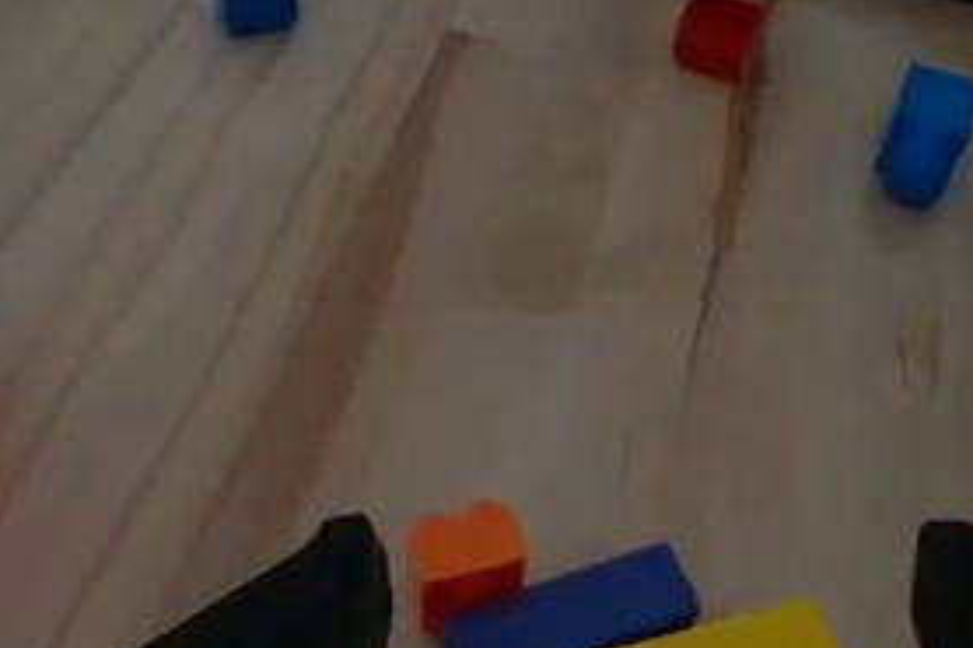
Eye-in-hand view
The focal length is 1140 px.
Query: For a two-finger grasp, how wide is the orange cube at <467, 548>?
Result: The orange cube at <467, 548>: about 3.3 cm.
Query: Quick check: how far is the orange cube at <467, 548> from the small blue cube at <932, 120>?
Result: About 27.3 cm, straight-line.
